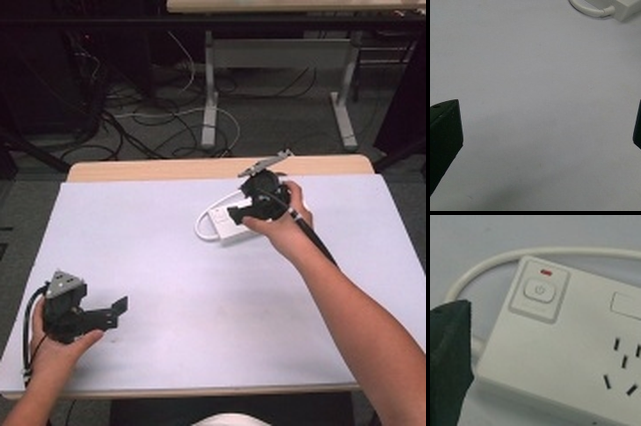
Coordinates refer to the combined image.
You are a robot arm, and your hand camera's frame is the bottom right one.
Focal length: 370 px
range to the white power strip located at (621, 357): 208 millimeters.
lens-to-surface at (635, 423) distance: 193 millimeters.
camera-to-surface at (517, 336) distance: 209 millimeters.
